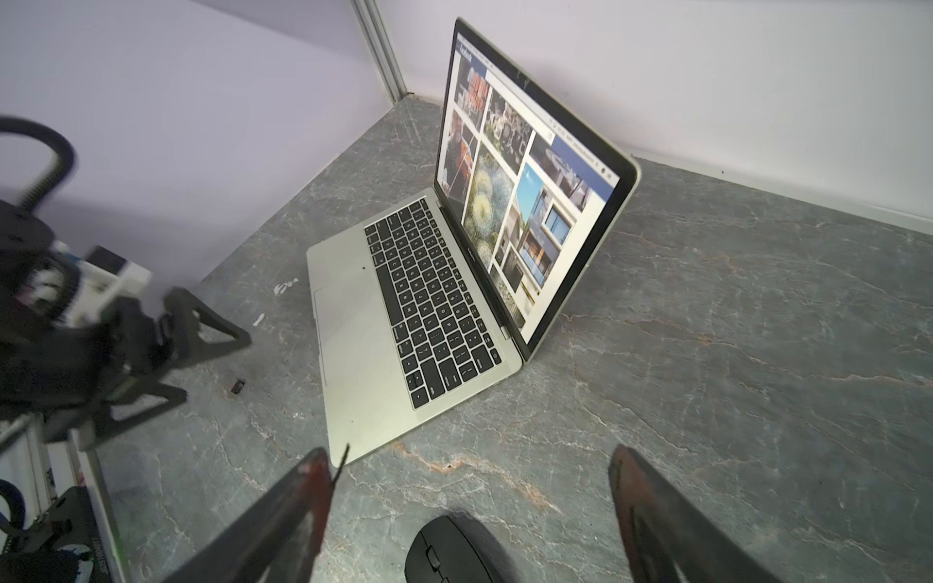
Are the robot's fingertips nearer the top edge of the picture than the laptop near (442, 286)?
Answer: nope
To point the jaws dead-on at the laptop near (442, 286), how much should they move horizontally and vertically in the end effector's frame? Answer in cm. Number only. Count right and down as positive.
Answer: -3.6, 9.8
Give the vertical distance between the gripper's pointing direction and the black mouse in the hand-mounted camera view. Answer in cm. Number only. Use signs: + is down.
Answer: 20.5
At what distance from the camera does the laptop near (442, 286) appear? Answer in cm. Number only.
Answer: 40.9
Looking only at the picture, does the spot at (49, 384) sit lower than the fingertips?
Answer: nope
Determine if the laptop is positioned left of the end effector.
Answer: yep
